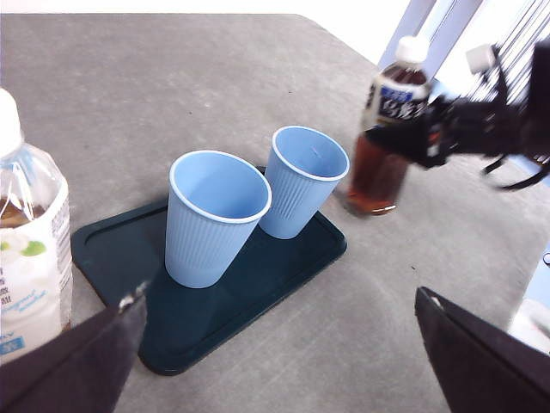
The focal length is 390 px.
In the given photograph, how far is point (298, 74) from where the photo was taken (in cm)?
81.3

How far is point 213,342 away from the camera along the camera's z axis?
33.9 cm

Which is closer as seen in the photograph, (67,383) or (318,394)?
(67,383)

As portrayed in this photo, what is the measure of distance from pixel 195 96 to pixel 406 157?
349 millimetres

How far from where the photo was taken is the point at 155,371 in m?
0.309

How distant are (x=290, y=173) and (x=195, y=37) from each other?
1.699 ft

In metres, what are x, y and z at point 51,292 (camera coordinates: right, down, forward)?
(-0.124, 0.046, 0.212)

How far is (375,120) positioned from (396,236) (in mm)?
170

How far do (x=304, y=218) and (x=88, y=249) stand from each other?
0.218 meters

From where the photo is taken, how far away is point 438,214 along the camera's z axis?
0.617 metres

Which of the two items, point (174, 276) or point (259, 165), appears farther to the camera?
point (259, 165)

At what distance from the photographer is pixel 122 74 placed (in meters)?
0.588

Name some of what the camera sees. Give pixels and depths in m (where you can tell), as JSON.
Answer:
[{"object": "cups", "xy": [216, 216]}, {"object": "dark bottle", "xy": [378, 172], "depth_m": 0.496}]

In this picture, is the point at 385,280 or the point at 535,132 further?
the point at 385,280

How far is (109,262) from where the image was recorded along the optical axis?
36.1 cm

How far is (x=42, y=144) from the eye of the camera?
436 mm

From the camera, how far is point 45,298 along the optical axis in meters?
0.209

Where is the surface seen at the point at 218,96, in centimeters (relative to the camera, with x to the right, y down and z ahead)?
(-10.3, -18.1, 64.2)
